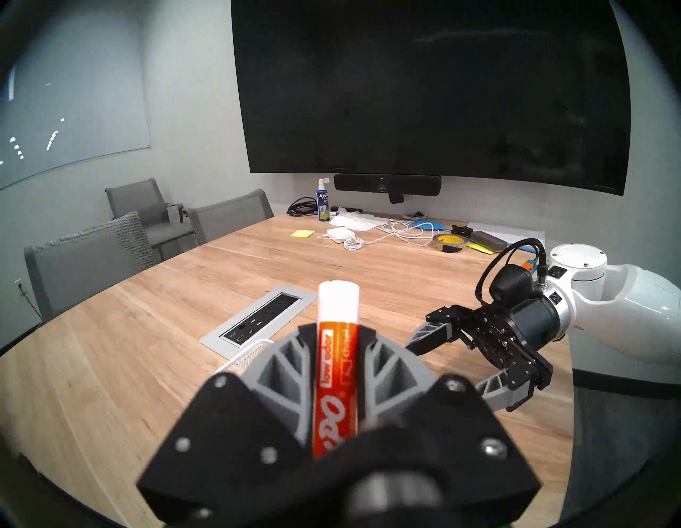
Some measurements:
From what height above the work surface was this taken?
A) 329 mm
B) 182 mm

A)

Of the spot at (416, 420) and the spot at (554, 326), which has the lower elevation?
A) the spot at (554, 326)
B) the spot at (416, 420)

A)

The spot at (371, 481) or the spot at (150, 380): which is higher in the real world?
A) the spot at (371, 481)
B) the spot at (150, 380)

A)

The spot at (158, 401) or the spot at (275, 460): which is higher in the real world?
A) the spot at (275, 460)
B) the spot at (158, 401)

A)

